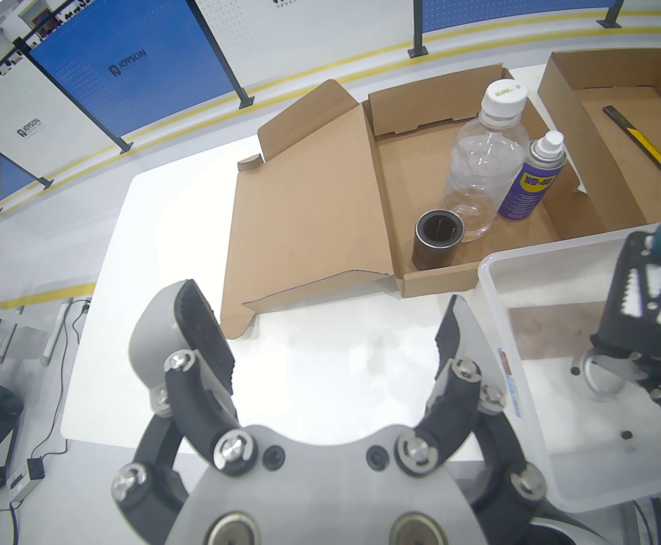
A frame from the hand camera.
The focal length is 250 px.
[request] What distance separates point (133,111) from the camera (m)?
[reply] 2.291 m
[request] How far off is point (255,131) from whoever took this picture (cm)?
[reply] 201.0 cm
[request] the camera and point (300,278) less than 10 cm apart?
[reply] no
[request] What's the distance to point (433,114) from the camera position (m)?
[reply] 0.391 m
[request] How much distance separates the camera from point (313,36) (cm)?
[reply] 178.9 cm
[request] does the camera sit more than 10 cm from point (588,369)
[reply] yes
